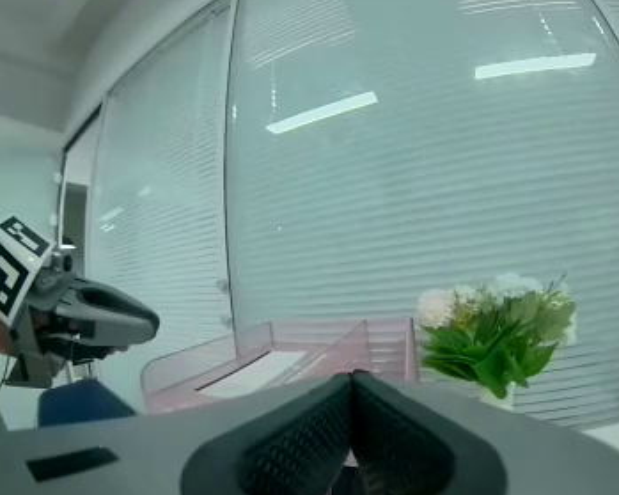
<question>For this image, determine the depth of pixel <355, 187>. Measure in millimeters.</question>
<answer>It's 558 millimeters away.</answer>
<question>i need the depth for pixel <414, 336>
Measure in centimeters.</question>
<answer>Approximately 46.1 centimeters.</answer>
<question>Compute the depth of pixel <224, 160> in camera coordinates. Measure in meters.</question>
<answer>0.752 meters or so.</answer>
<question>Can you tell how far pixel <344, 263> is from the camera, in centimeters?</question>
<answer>It's 56.4 centimeters away.</answer>
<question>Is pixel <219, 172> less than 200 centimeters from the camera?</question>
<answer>Yes.</answer>
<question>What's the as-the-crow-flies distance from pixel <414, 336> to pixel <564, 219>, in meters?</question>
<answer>0.362 meters</answer>
